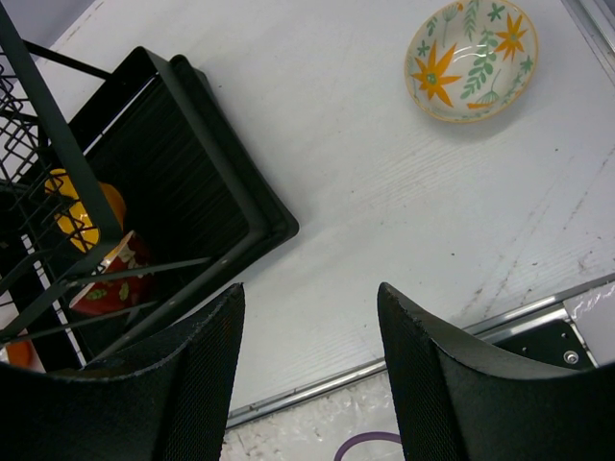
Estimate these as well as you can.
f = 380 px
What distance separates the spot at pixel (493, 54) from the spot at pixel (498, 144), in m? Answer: 0.093 metres
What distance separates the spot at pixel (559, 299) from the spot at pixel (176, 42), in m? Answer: 0.606 metres
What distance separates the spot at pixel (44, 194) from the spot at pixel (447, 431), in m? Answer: 0.581 metres
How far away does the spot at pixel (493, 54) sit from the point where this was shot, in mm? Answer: 390 millimetres
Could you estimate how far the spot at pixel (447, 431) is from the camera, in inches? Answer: 2.9 inches
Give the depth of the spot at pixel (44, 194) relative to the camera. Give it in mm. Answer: 497 millimetres
